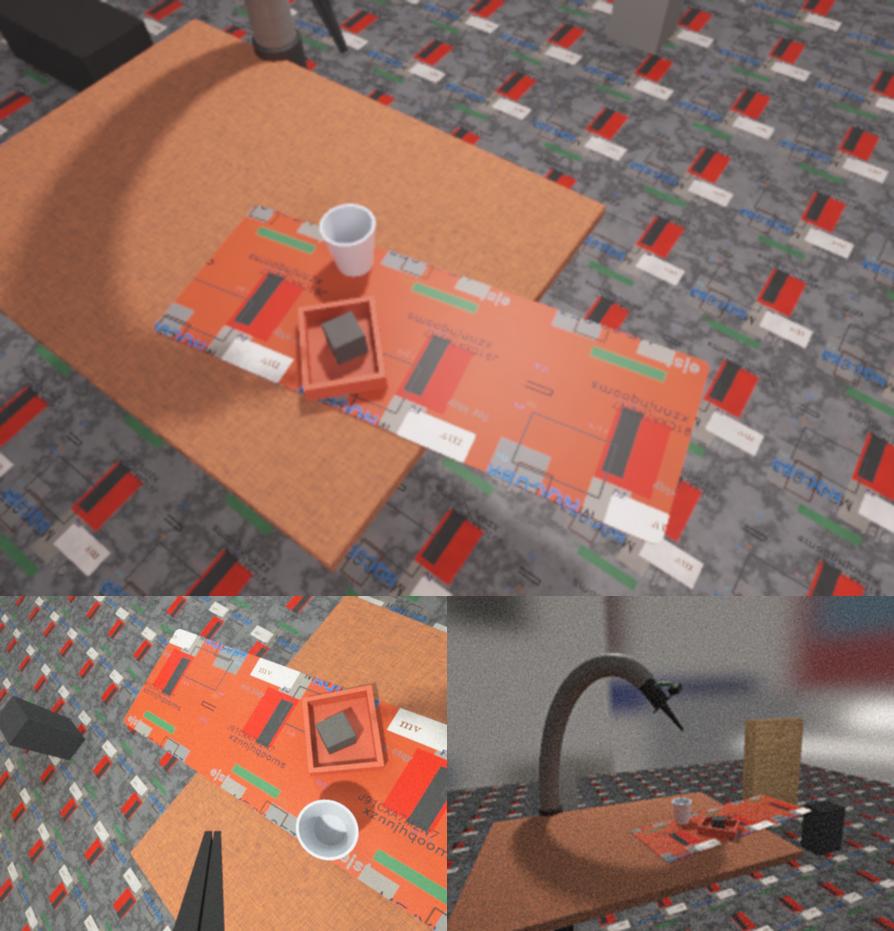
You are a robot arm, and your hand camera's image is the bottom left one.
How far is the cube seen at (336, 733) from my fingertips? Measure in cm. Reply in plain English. Straight-line range from the fingertips to the cube seen at (336, 733): 32.5cm.
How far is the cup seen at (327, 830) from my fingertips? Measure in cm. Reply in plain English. Straight-line range from the fingertips to the cup seen at (327, 830): 33.0cm.
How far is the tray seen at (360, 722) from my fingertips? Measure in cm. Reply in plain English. Straight-line range from the fingertips to the tray seen at (360, 722): 38.1cm.
